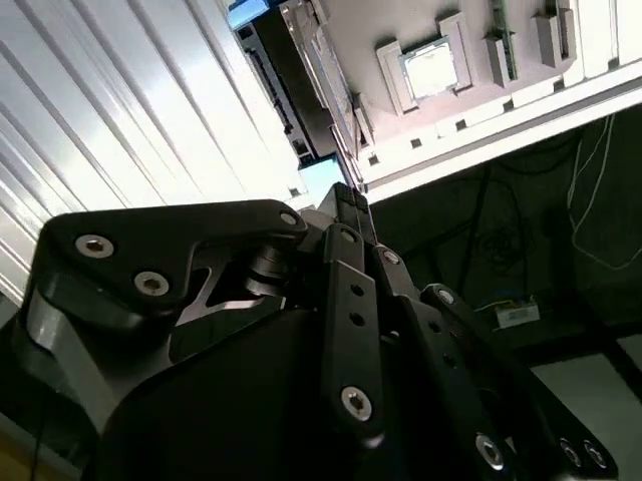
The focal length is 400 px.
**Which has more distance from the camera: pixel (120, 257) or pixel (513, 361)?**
As for pixel (513, 361) and pixel (120, 257), the farther away is pixel (513, 361).

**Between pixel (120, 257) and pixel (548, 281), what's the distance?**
A string stretched from pixel (120, 257) to pixel (548, 281) would measure 1.657 m.

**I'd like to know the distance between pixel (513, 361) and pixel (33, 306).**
A string stretched from pixel (513, 361) to pixel (33, 306) would measure 0.111 m.

